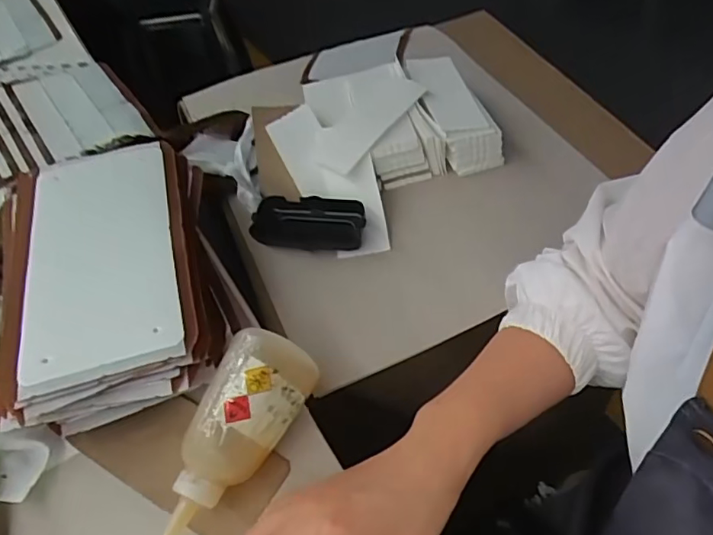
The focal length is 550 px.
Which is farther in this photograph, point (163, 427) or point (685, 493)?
point (163, 427)

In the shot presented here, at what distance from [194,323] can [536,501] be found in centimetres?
41.3

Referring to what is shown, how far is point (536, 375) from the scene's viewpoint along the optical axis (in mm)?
363

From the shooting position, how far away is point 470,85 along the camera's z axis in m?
0.644

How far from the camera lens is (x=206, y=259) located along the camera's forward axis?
0.499m

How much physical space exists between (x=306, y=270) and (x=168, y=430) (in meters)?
0.201

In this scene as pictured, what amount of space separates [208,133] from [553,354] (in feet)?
1.580

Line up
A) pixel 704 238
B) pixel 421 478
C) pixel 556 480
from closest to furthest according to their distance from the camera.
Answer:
pixel 704 238
pixel 421 478
pixel 556 480

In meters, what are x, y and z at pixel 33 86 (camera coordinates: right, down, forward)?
(-0.412, -0.230, 0.765)

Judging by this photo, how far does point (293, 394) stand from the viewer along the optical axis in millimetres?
385

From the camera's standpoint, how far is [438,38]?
0.844 meters

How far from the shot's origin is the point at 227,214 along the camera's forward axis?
60.1 centimetres

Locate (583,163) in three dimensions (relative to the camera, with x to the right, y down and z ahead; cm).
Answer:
(26.1, -11.9, 62.3)

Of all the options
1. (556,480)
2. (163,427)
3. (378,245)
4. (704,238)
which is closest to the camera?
(704,238)

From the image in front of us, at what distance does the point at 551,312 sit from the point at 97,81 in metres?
0.656

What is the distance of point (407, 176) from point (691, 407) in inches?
16.16

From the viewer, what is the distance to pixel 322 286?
55.2cm

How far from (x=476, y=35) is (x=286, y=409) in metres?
0.733

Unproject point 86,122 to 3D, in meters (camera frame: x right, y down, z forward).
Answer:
(-0.317, -0.169, 0.695)

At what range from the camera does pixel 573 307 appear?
14.60 inches

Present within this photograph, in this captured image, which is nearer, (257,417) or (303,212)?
(257,417)

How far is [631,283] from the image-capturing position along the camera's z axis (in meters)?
0.353

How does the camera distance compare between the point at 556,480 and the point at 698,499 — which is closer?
the point at 698,499
